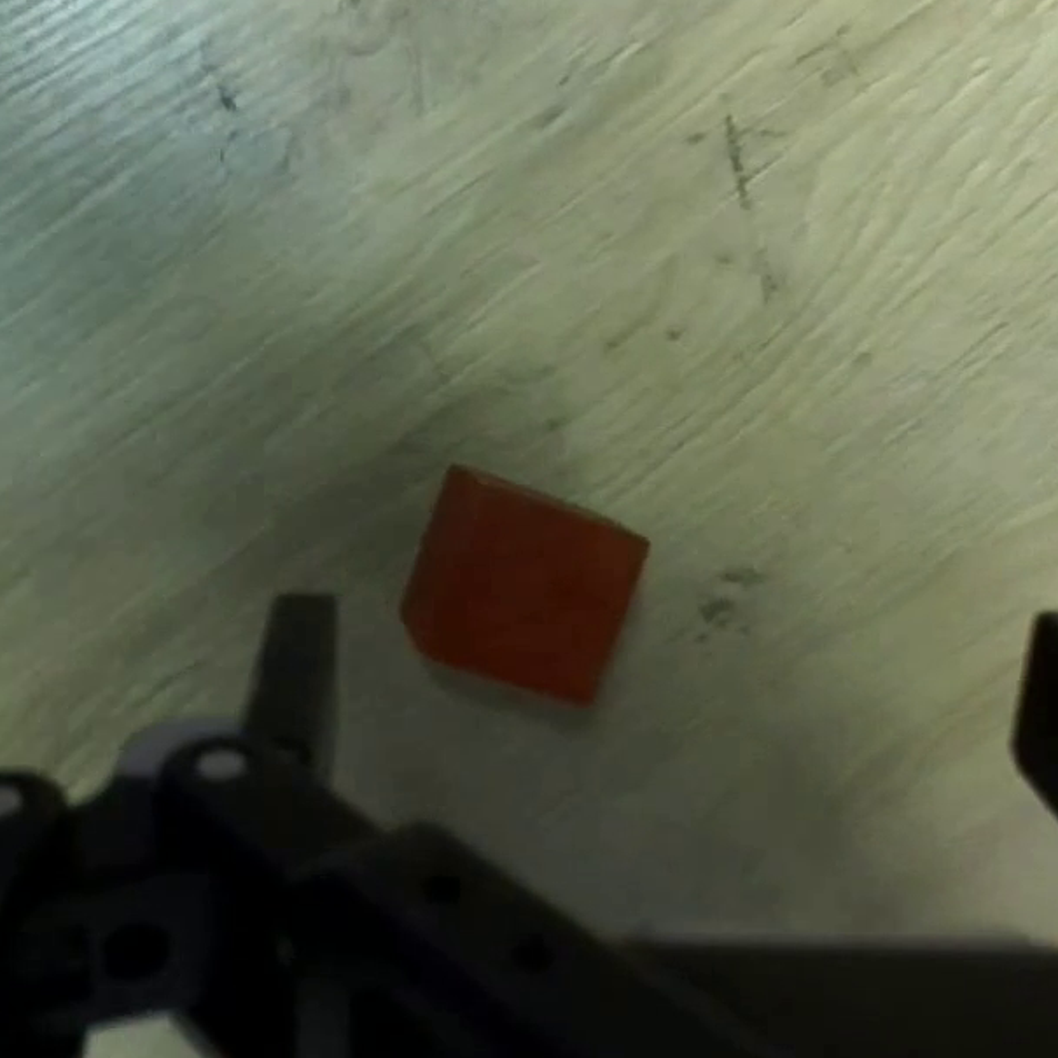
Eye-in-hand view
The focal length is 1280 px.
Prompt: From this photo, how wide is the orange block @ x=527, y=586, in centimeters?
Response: 5.3

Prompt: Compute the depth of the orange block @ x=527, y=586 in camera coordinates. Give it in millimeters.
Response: 302

